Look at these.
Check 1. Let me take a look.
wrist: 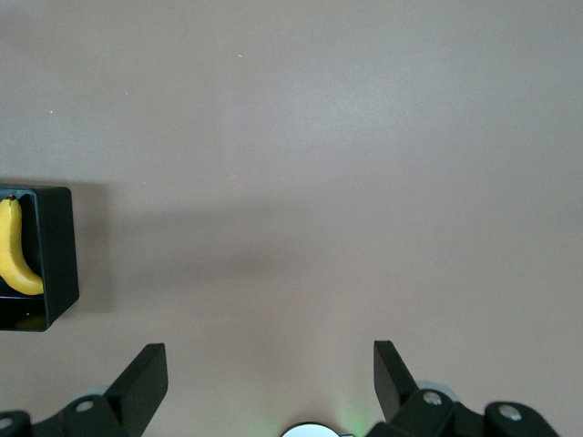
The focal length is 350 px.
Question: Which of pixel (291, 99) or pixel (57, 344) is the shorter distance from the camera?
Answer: pixel (291, 99)

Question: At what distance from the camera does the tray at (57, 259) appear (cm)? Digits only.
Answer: 60.8

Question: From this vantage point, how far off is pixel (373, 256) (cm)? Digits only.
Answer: 65.7

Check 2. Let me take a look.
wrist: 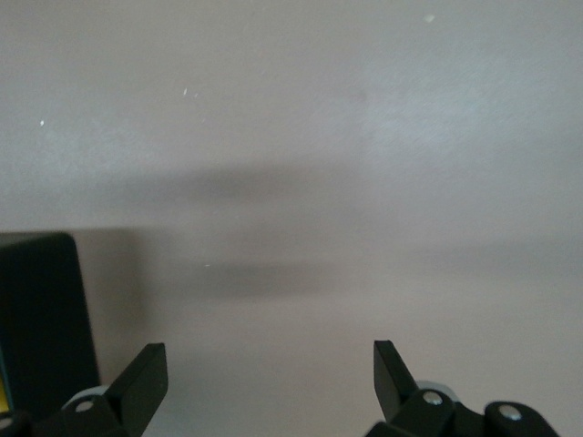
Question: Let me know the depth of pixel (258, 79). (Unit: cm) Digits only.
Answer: 28.8

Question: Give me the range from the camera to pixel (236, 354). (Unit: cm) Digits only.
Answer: 33.9

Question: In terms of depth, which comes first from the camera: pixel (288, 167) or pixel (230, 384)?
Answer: pixel (288, 167)

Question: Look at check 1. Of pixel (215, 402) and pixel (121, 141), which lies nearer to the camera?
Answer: pixel (121, 141)

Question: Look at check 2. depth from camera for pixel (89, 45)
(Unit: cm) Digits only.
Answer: 29.8

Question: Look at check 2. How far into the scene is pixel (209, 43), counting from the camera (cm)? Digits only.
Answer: 28.7

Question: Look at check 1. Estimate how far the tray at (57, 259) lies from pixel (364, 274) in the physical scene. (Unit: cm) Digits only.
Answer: 54.8

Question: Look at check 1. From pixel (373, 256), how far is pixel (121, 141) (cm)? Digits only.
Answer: 50.1

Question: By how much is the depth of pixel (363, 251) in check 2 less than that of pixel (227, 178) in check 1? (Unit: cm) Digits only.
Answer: 32.9

